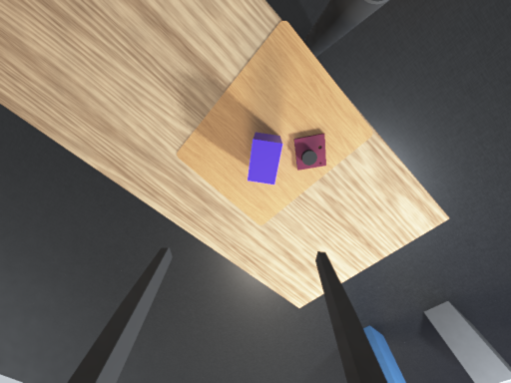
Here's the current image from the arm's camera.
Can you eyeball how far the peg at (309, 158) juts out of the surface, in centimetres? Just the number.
1.4
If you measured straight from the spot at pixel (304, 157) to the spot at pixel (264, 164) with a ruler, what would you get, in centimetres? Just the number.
11.4
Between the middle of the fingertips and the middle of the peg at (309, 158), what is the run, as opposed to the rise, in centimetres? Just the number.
12.5
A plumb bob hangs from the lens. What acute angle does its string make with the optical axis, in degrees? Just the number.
26
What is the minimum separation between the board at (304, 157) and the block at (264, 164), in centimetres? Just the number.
3.3
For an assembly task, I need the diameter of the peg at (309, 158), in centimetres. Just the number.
3.6
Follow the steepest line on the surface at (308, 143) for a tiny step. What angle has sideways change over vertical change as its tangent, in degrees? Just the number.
89
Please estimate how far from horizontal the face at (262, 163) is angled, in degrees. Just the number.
0
